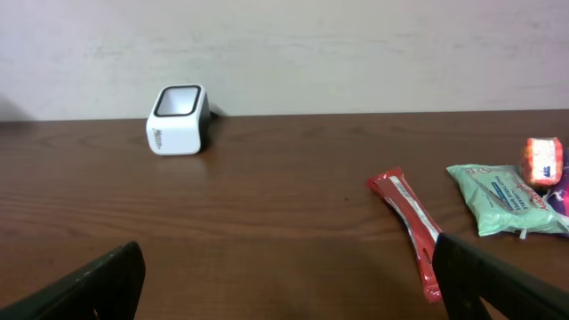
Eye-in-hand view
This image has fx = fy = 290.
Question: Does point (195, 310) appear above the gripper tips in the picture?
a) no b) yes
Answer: a

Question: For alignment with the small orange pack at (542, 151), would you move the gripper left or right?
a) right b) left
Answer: a

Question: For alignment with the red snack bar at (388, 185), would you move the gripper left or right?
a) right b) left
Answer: a

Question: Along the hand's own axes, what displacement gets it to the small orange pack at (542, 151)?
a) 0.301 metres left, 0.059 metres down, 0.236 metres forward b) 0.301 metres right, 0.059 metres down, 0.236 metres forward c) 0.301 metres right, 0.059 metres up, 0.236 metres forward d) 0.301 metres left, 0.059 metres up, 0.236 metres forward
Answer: b

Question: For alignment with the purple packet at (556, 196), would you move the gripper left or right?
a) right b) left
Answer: a

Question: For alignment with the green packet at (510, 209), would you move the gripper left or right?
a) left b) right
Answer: b

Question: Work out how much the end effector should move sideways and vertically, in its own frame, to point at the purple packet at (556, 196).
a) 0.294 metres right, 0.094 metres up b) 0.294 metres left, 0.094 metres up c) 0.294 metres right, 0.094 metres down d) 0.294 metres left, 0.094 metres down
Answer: c

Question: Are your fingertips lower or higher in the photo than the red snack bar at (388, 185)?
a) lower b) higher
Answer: a

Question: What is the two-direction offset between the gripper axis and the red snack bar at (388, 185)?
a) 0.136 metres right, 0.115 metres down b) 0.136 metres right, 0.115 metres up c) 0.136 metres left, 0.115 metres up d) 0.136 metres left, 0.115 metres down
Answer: a

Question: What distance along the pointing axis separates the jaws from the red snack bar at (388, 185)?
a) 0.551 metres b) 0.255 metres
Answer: b

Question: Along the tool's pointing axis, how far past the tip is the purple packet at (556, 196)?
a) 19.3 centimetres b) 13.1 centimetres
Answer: a

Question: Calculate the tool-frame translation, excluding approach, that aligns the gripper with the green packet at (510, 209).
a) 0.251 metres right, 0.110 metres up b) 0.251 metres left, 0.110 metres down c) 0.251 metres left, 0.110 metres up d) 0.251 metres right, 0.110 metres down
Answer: d

